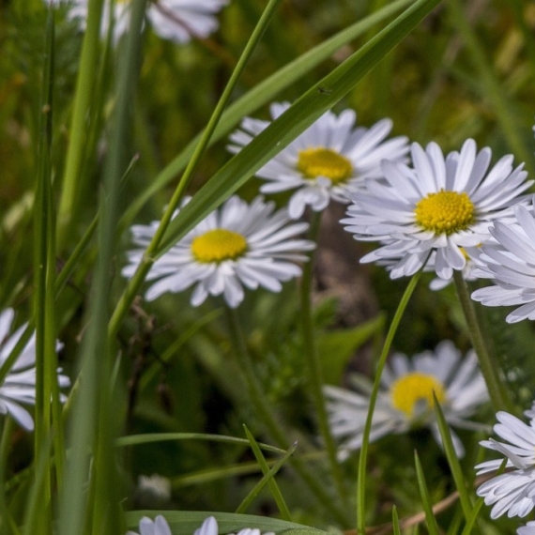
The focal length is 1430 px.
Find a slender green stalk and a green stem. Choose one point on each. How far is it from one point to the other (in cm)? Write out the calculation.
Slender green stalk: at (316, 359), depth ~ 21.3 cm
Green stem: at (374, 395), depth ~ 16.6 cm
Offset in the image plane ~ 0.9 cm
Depth offset = 21.3 - 16.6 = 4.7 cm
Straight-line distance = sqrt(offset in the image plane**2 + depth offset**2) = sqrt(0.9**2 + 4.7**2) = 4.8 cm
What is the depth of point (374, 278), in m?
0.287
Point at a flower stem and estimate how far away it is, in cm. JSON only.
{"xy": [481, 347], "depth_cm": 17.6}
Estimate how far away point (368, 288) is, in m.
0.282
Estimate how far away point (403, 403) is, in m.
0.247
